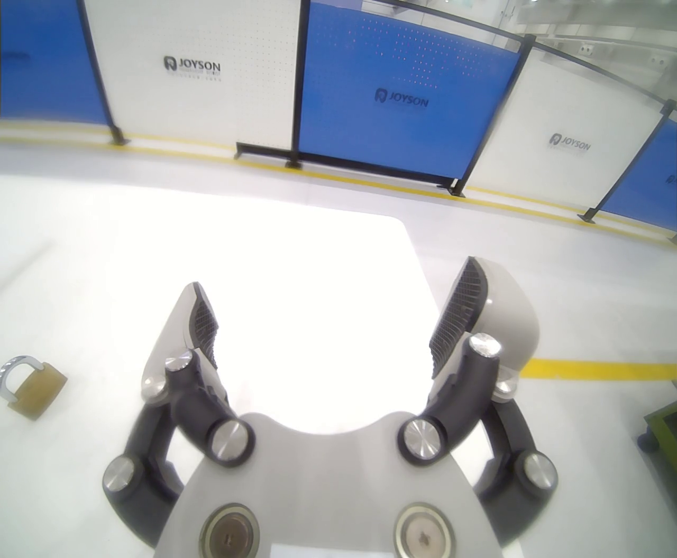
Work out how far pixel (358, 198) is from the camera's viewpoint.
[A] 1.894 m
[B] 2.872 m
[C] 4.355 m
[A] 1.894 m
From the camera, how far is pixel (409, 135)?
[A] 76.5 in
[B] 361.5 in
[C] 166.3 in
[A] 76.5 in
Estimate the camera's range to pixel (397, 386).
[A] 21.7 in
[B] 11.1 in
[B] 11.1 in
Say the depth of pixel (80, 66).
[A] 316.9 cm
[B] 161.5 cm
[B] 161.5 cm
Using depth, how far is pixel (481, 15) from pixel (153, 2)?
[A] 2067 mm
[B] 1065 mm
[A] 2067 mm
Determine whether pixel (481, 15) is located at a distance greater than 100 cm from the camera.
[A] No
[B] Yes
[B] Yes
